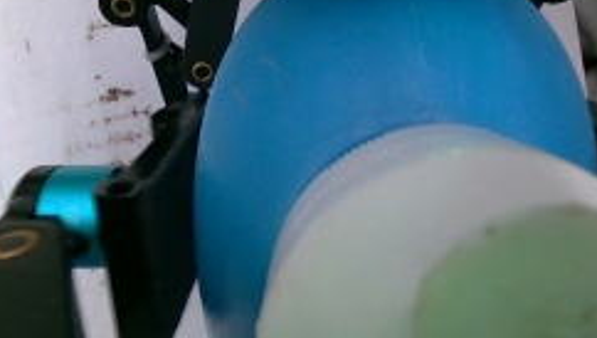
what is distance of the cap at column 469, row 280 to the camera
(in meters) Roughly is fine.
Roughly 0.05m
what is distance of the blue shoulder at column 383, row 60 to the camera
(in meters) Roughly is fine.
Roughly 0.07m
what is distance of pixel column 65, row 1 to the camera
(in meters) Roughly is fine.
Roughly 0.26m
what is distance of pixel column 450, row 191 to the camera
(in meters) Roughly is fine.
Roughly 0.05m
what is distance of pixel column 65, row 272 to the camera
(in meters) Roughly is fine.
Roughly 0.07m
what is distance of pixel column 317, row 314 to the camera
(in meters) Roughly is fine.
Roughly 0.06m
